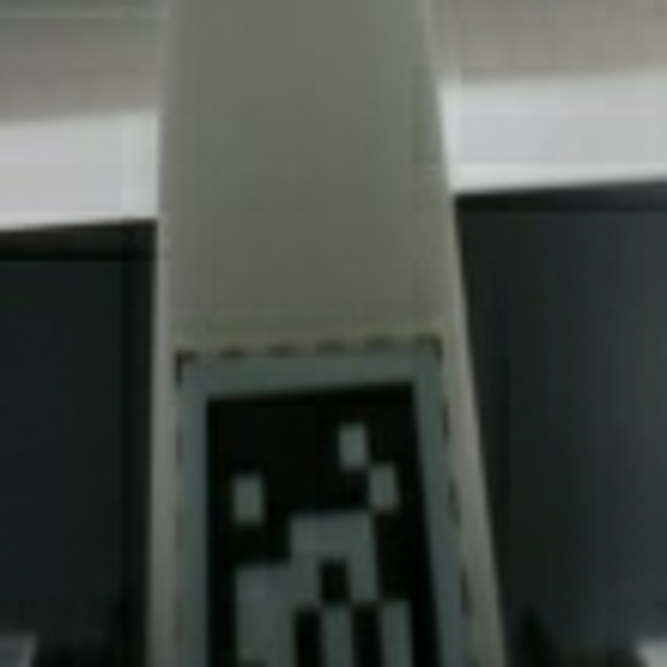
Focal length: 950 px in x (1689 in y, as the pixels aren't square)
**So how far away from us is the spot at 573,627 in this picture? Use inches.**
That's 15.6 in.

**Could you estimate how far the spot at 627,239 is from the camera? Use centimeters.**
I'd say 29.6 cm.

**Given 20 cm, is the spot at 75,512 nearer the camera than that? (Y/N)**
N

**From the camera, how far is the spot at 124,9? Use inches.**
Somewhere near 9.3 in.

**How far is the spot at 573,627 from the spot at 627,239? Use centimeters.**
Somewhere around 12.9 cm.

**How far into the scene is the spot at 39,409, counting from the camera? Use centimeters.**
Roughly 31.7 cm from the viewpoint.

